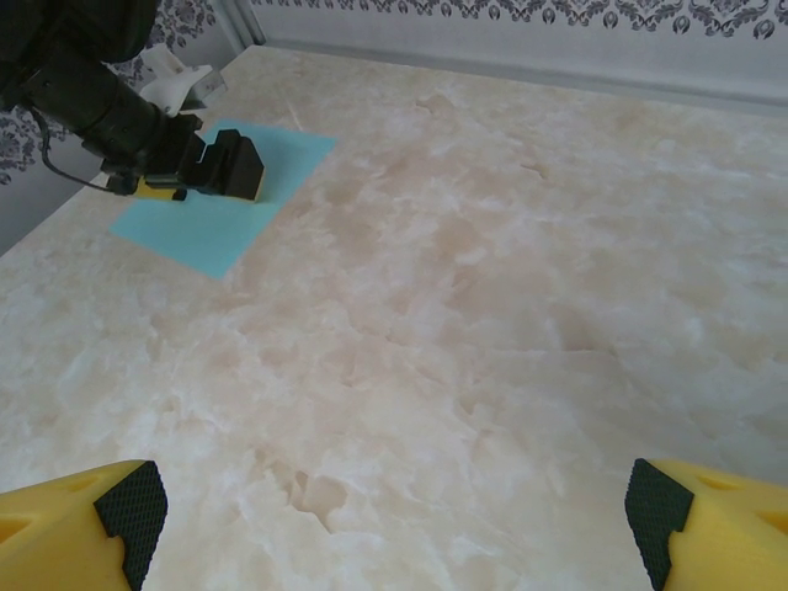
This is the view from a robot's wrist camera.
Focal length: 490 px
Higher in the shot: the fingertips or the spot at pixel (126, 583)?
The fingertips.

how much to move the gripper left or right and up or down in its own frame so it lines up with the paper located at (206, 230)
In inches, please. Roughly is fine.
Left: 7 inches, then down: 3 inches.

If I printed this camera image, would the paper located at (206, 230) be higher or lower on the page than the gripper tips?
Higher.

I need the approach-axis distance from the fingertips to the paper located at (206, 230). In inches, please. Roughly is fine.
16 inches.

